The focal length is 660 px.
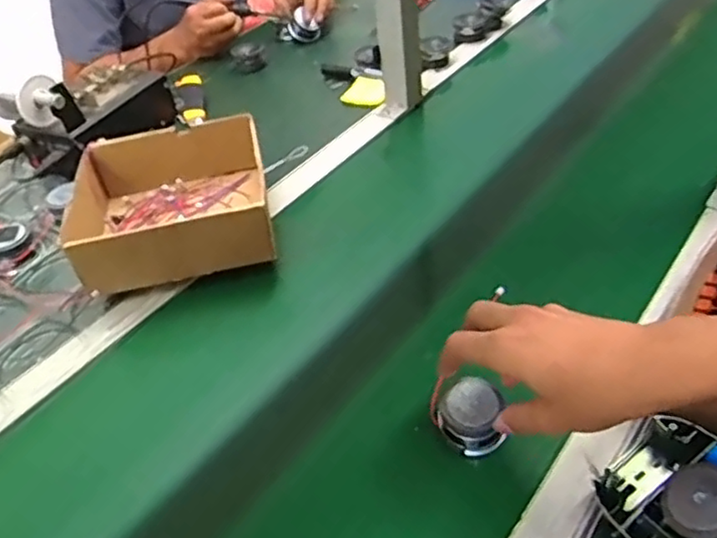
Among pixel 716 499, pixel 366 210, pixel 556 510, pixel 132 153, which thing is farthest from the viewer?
pixel 366 210

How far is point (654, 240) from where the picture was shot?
722mm

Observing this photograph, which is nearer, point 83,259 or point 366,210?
point 83,259

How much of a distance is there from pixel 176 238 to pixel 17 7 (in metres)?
1.71

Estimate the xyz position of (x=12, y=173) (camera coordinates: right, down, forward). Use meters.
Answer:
(-0.463, -0.128, 0.879)

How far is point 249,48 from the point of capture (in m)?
1.07

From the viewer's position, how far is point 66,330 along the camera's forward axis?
0.64m

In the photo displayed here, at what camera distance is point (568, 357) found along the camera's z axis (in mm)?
383

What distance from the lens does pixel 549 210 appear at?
30.83 inches

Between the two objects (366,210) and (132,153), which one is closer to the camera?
(132,153)

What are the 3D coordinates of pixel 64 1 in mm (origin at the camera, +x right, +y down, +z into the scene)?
(-500, -455, 1119)

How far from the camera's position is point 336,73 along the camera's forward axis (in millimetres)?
996

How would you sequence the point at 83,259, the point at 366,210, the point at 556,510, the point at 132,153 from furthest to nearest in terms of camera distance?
the point at 366,210 > the point at 132,153 > the point at 83,259 > the point at 556,510

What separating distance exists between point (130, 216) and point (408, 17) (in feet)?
1.37

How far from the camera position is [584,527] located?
1.467 feet

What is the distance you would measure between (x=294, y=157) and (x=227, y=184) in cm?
11.2

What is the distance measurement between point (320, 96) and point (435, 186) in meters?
0.22

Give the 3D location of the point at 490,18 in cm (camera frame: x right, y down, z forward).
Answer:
(20.7, -39.3, 103.4)

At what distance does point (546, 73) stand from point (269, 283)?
1.11 metres

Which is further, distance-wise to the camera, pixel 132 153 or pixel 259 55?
pixel 259 55

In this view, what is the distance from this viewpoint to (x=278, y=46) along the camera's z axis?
1122 mm

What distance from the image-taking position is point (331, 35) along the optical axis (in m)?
1.17
